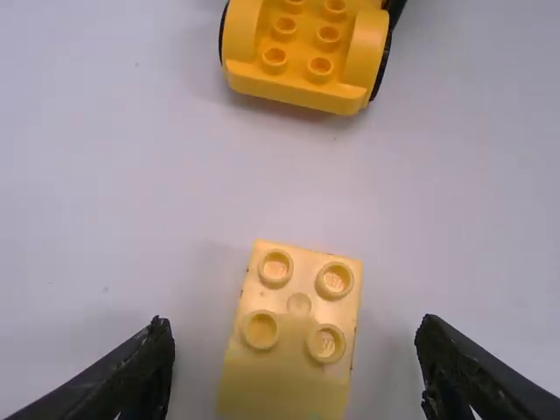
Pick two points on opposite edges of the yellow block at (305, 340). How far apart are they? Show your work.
Real span ≈ 3.1 cm
Edges: (233, 327), (353, 350)
Span in pixels = √((353 - 233)² + (350 - 327)²) = 122 px
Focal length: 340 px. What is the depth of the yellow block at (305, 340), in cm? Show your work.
Depth = focal length × real span / span in pixels = 340 × 3.1 / 122 = 8.6 cm
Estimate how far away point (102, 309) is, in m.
0.106
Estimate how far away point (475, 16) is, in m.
0.169
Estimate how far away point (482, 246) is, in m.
0.123
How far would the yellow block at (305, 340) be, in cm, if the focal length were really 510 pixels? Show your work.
Depth = focal length × real span / span in pixels = 510 × 3.1 / 122 = 13.0 cm
